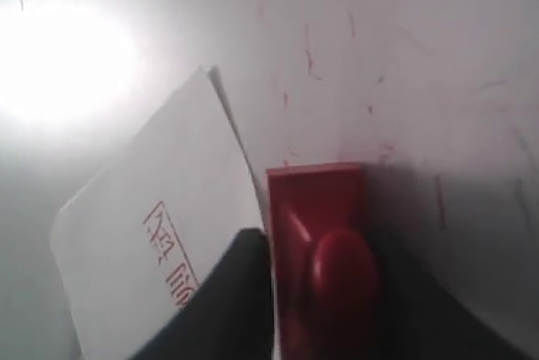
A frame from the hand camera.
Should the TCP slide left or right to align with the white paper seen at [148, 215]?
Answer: left
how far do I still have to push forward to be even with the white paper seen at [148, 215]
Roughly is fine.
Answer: 7 centimetres
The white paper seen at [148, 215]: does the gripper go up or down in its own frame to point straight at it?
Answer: down
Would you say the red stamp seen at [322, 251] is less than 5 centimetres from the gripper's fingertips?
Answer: yes
